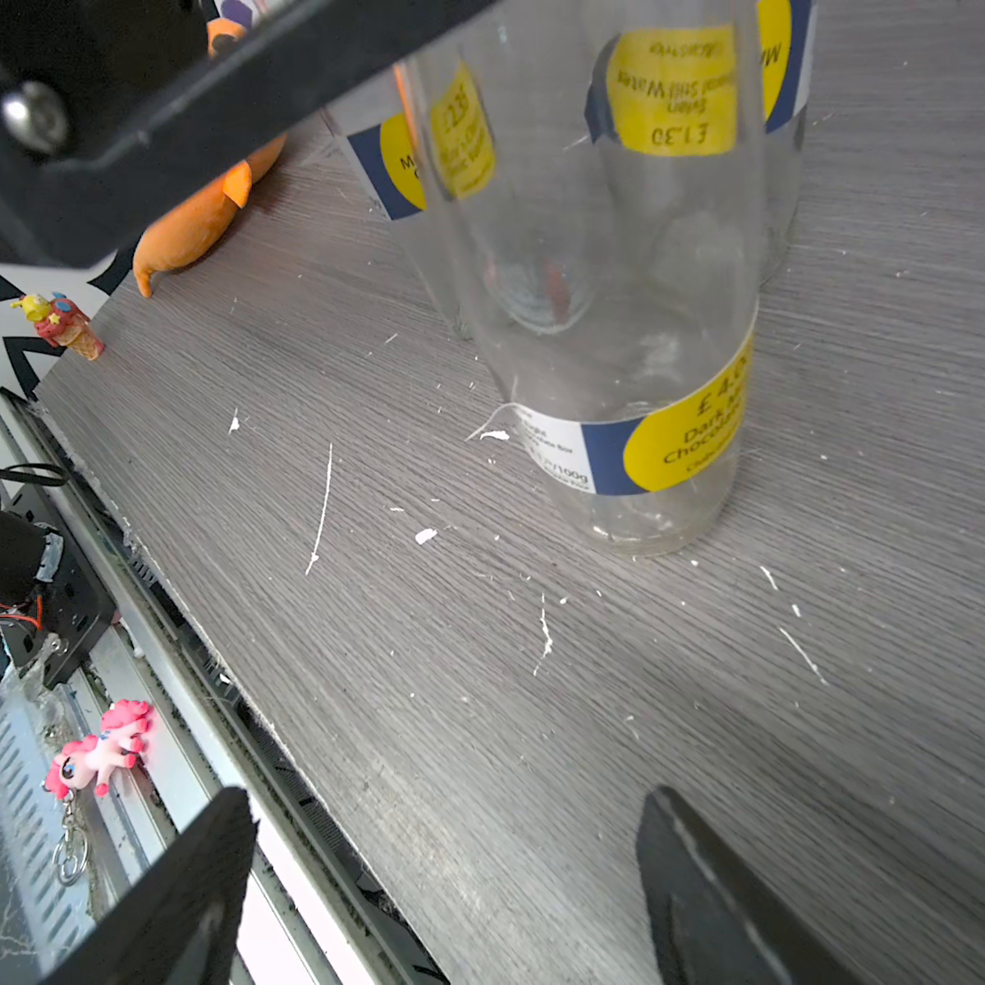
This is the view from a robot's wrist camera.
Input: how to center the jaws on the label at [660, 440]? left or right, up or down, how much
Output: right: 0.054 m and up: 0.034 m
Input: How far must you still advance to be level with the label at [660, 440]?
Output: 0.077 m
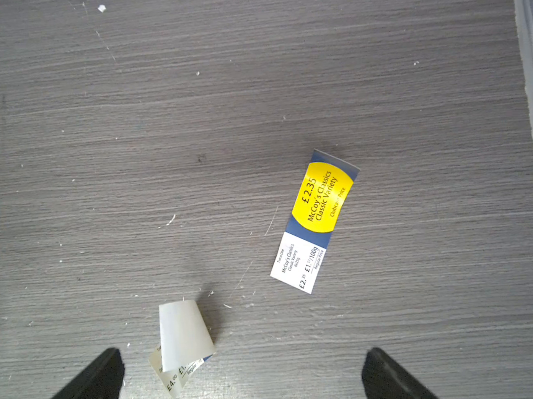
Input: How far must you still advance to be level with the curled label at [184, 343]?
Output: 0.060 m
